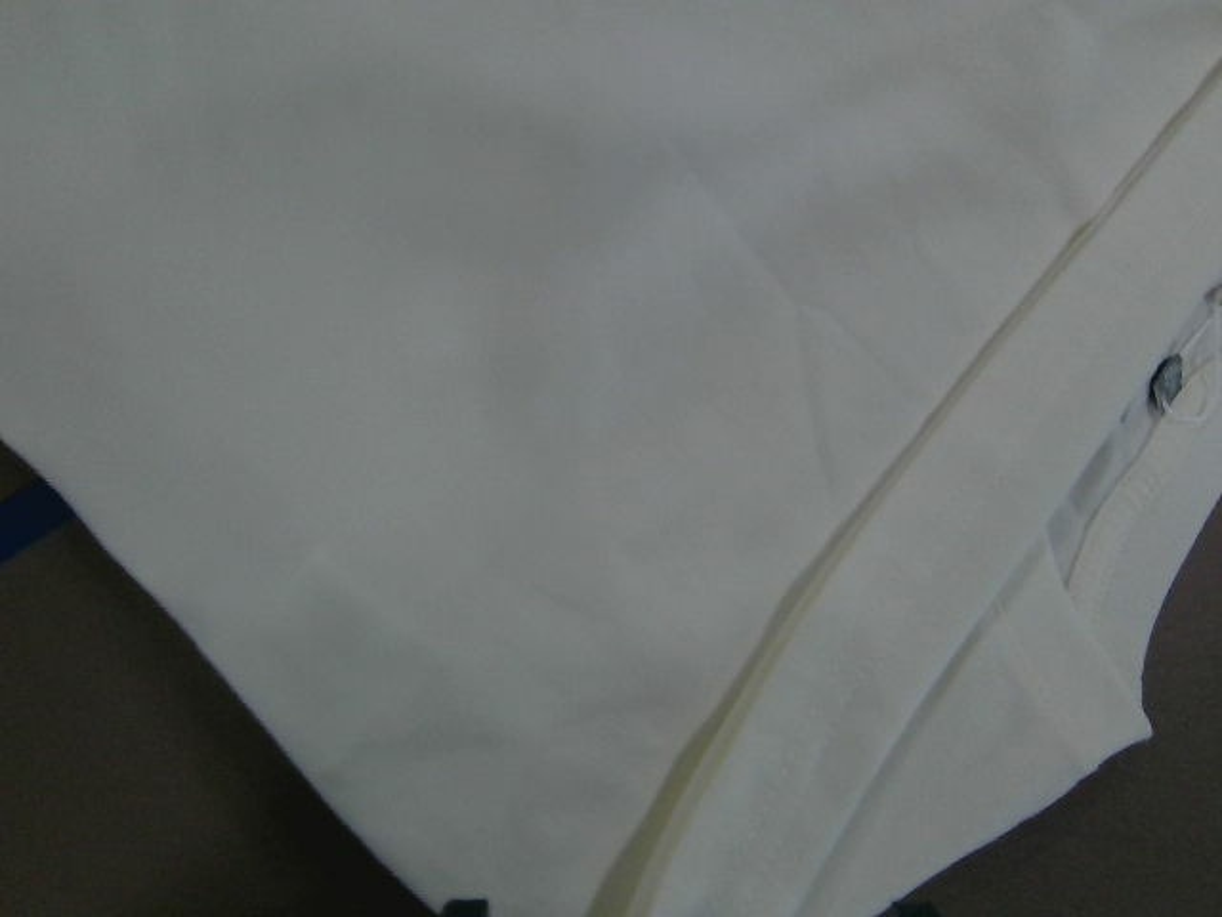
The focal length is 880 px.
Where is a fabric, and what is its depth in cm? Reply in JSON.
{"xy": [583, 396], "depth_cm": 19.4}
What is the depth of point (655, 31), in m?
0.217
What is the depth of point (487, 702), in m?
0.176
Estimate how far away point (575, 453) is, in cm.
19.1
